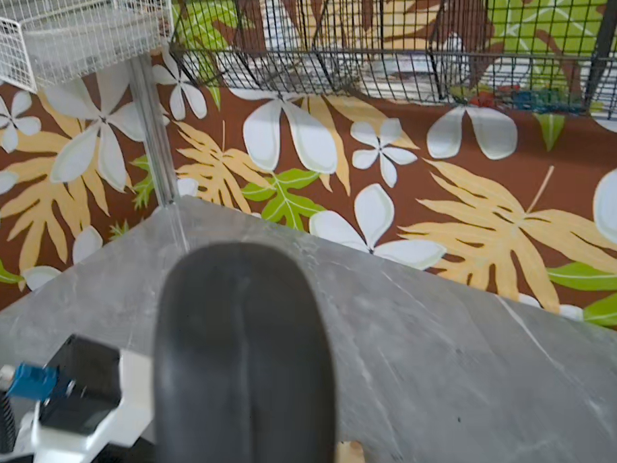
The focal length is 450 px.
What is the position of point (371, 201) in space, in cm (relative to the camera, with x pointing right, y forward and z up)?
(9.0, 72.8, 4.4)

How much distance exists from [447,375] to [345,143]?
0.331m

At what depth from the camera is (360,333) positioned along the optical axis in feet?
1.980

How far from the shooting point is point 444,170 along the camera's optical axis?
0.645 m

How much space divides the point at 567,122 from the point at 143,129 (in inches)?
28.25

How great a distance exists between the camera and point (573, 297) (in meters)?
0.634

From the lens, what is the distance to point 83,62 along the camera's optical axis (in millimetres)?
597

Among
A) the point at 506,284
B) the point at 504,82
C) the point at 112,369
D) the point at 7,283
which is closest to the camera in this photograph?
the point at 112,369

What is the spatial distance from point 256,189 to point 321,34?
0.305m

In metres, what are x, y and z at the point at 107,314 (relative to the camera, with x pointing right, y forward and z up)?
(-0.310, 0.654, -0.119)

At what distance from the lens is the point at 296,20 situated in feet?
2.093

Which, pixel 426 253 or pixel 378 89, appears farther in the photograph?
pixel 426 253

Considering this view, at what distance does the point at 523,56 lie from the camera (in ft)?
1.699

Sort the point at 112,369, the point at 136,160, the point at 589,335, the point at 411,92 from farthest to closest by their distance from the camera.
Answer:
the point at 136,160, the point at 589,335, the point at 411,92, the point at 112,369

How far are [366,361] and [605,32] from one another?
1.217 ft

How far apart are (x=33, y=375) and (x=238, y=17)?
0.607 m

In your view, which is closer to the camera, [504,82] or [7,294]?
[504,82]

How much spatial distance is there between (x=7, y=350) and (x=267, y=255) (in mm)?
702

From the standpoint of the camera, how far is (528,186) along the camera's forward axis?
1.968 feet

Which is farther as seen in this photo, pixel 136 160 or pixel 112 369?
pixel 136 160

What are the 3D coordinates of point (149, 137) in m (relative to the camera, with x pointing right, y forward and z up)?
(-0.335, 0.907, 0.183)

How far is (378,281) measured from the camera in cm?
69.1

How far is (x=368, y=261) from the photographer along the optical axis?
0.731 meters
